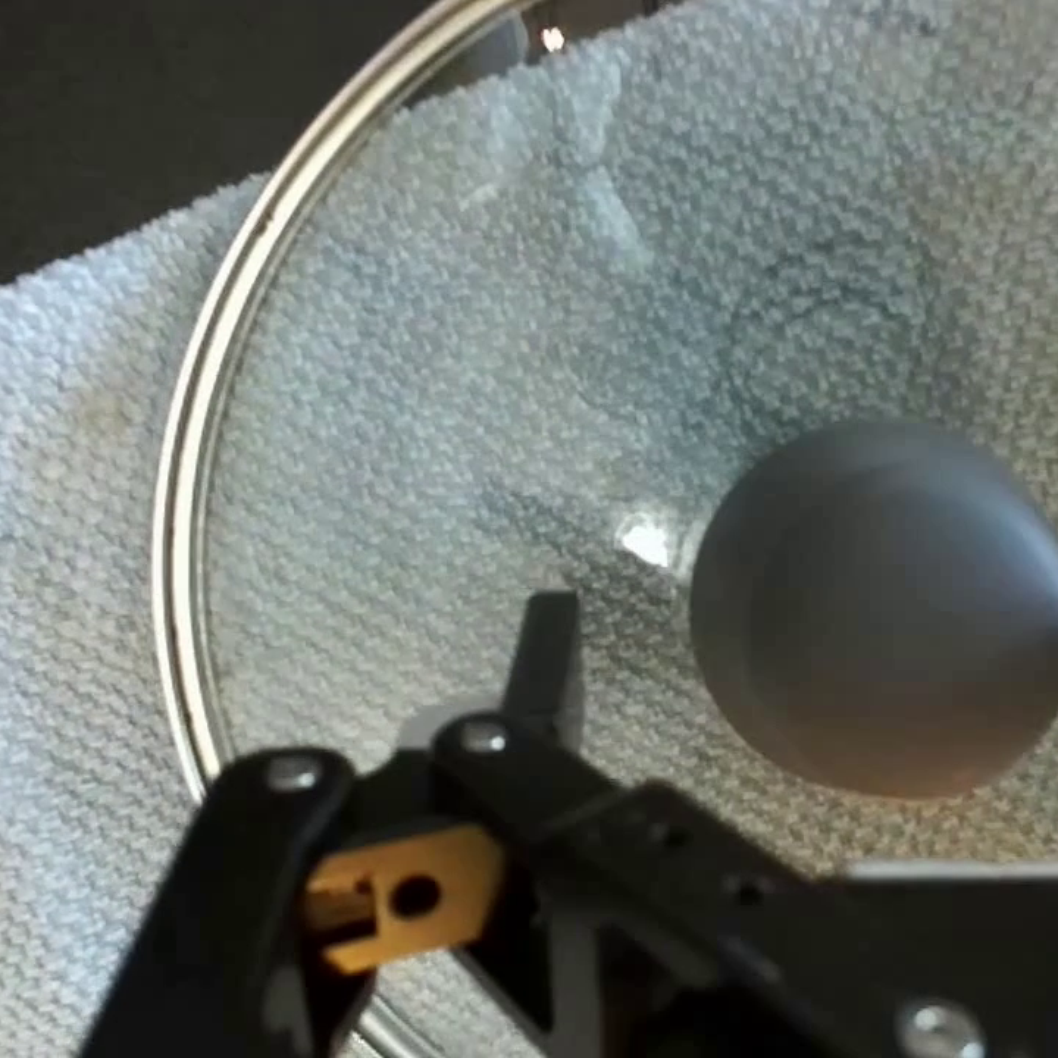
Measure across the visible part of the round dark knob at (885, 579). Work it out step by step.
Real size ≈ 5.8 cm
Edge pixels: (885, 423), (885, 794)
Size in pixels = 794 - 423 = 371 px
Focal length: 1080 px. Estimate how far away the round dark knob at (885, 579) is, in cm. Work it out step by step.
Distance from the camera = focal length * real size / size in pixels = 1080 * 5.8 / 371 = 16.9 cm
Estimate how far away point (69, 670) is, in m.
0.215
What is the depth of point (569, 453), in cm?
21.2
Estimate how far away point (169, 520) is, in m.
0.207
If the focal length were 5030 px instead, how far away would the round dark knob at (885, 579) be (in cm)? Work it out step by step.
Distance from the camera = focal length * real size / size in pixels = 5030 * 5.8 / 371 = 78.6 cm
